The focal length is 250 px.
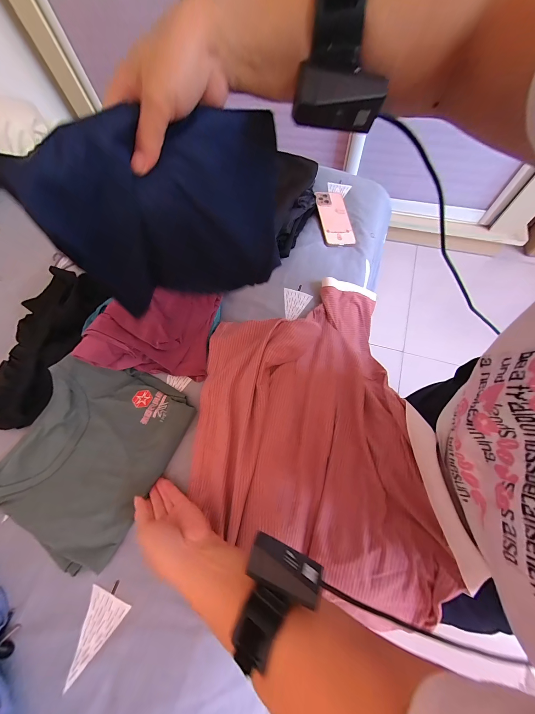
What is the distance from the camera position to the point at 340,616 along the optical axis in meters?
0.228

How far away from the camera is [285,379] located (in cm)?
43.2

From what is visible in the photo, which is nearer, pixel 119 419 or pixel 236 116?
pixel 236 116

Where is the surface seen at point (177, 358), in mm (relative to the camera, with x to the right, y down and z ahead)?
(-162, 2, 441)

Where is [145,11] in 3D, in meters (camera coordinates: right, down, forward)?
(-0.417, -1.176, 0.837)

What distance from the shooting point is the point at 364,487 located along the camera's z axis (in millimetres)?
393

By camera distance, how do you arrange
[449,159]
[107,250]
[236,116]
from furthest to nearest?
[449,159], [107,250], [236,116]

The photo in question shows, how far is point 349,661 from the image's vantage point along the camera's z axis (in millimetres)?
200

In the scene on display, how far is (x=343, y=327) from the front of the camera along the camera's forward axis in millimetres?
498

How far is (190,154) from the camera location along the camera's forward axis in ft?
0.749

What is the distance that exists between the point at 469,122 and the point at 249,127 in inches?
7.86

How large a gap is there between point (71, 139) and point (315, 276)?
433 mm

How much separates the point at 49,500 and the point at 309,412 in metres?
0.423

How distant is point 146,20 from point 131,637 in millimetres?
1641

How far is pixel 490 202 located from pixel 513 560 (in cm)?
129.9

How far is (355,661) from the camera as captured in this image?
0.658 feet

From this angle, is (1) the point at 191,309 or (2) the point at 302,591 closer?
(2) the point at 302,591

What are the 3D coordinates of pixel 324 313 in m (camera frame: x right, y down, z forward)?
(0.112, -0.086, 0.489)

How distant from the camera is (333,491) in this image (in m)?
0.397

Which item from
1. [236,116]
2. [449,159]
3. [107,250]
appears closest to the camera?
[236,116]

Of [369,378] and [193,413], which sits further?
[369,378]

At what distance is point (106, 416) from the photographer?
41.7cm

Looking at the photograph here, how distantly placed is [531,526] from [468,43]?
36.9cm
